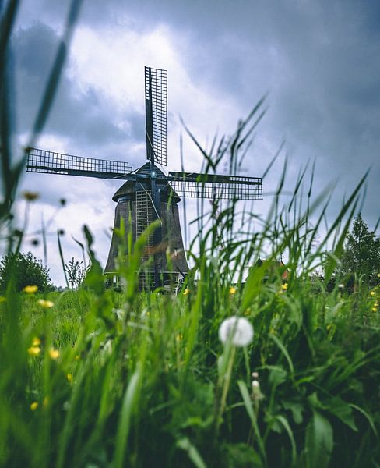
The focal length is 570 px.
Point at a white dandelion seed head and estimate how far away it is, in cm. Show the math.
Pixel: (236, 331)
Edges: (219, 328), (252, 334)
Size in pixels = √((252 - 219)² + (334 - 328)²) = 34 px
Real size ≈ 4.7 cm
Depth = focal length × real size / size in pixels = 570 × 4.7 / 34 = 78.8 cm
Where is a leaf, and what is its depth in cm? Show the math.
Pixel: (127, 416)
Edges: (116, 467), (139, 362)
Size in pixels = √((139 - 116)² + (467 - 362)²) = 107 px
Real size ≈ 12.8 cm
Depth = focal length × real size / size in pixels = 570 × 12.8 / 107 = 68.2 cm
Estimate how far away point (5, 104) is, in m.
0.681
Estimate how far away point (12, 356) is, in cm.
71.4
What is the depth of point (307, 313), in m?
1.027
